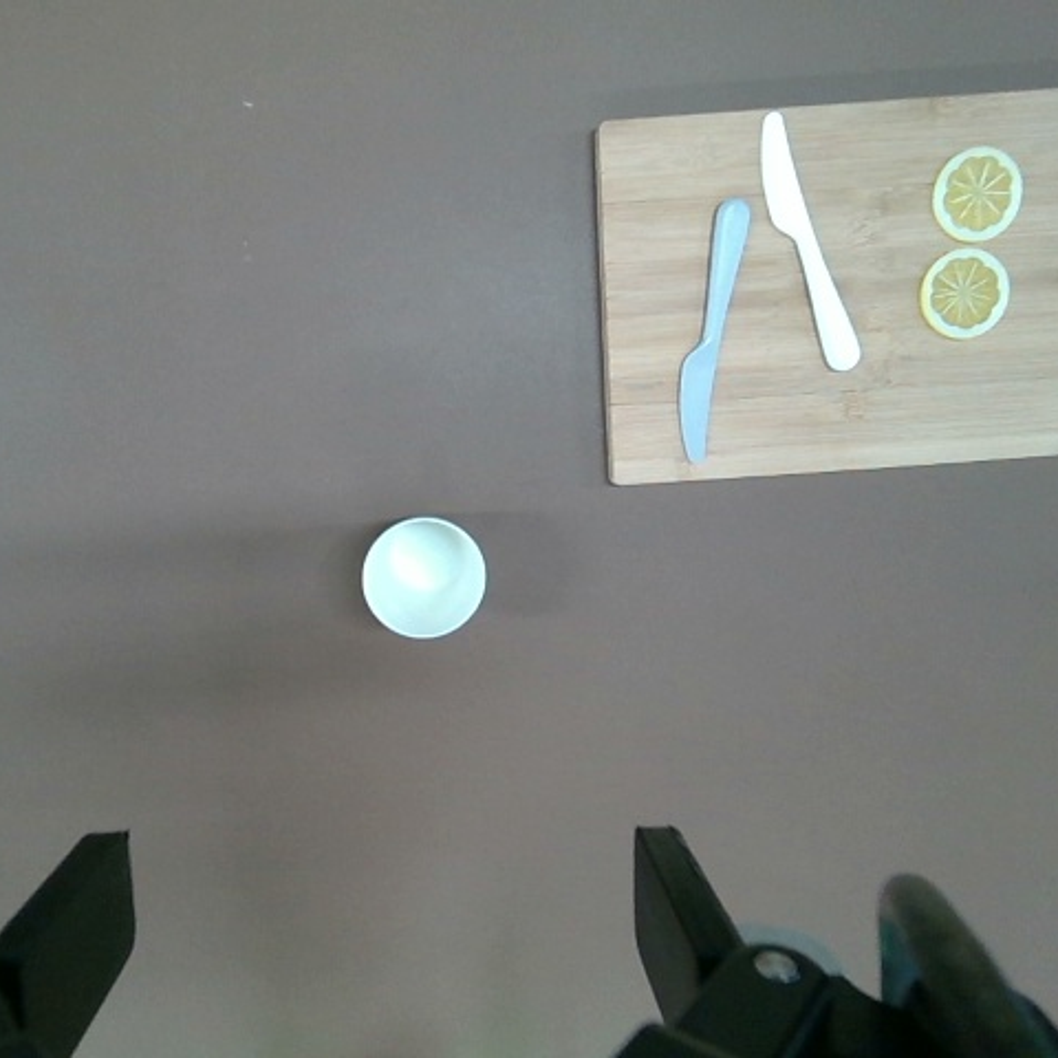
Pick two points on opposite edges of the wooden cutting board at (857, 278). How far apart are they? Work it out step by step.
Actual size: about 24.0 cm
Edge pixels: (845, 105), (870, 466)
Size in the image = sqrt((870 - 845)^2 + (466 - 105)^2) = 362 px
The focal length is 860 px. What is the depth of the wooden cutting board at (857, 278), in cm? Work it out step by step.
Distance = focal length * actual size / size in the image = 860 * 24.0 / 362 = 57.0 cm
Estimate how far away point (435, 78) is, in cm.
56.1
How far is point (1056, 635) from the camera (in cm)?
62.1
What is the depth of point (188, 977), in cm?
66.5
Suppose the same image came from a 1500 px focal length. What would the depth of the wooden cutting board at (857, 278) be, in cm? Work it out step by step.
Distance = focal length * actual size / size in the image = 1500 * 24.0 / 362 = 99.4 cm
